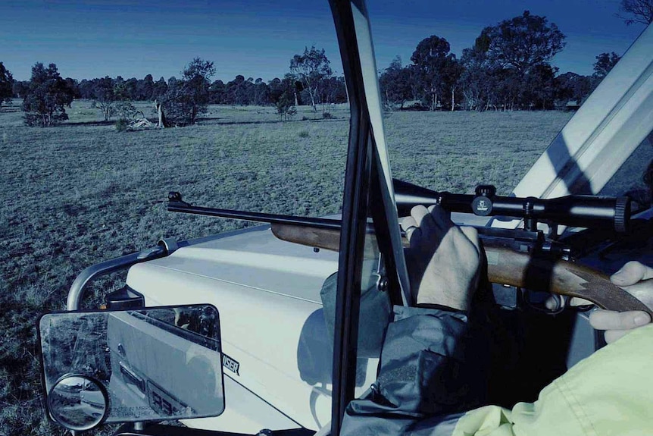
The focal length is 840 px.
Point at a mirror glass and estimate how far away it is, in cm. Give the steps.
Location: (135, 361)
Endpoints: (42, 355), (220, 367)
Size in pixels = √((220 - 42)² + (367 - 355)²) = 178 px
Real size ≈ 22.5 cm
Distance = focal length · real size / size in pixels = 840 · 22.5 / 178 = 106.2 cm
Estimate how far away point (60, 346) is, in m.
1.041
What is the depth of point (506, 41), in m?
1.117
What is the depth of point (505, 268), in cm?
114.1
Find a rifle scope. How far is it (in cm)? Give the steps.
Location: (523, 206)
Endpoints: (395, 195), (629, 215)
Size in pixels = √((629 - 395)² + (215 - 195)²) = 235 px
Real size ≈ 30.9 cm
Distance = focal length · real size / size in pixels = 840 · 30.9 / 235 = 110.5 cm
